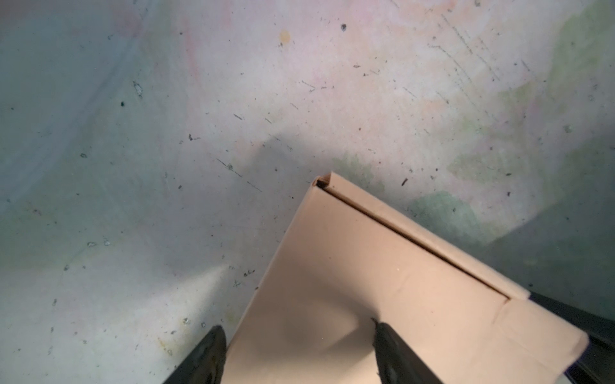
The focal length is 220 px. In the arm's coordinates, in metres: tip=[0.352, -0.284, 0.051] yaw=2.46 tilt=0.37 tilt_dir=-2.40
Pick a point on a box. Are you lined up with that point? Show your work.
Box: pixel (357, 266)
Going straight down, the gripper lands at: (300, 327)
Gap right in the picture ≈ 0.024 m
Gap up in the picture ≈ 0.026 m
Picture right, in the arm's axes = (cos(yaw), sin(yaw)) = (cos(2.46), sin(2.46)) = (-0.777, 0.630)
Picture up, in the arm's axes = (-sin(yaw), cos(yaw)) = (-0.630, -0.777)
Move = gap right * picture right + gap up * picture up = 0.024 * (-0.777, 0.630) + 0.026 * (-0.630, -0.777) = (-0.035, -0.005) m
Goal = tip + move = (0.352, -0.284) + (-0.035, -0.005) = (0.317, -0.289) m
Length of the move = sqrt((-0.035)^2 + (-0.005)^2) = 0.035 m
Lined up (within 0.02 m)? 0.035 >= 0.02, so no
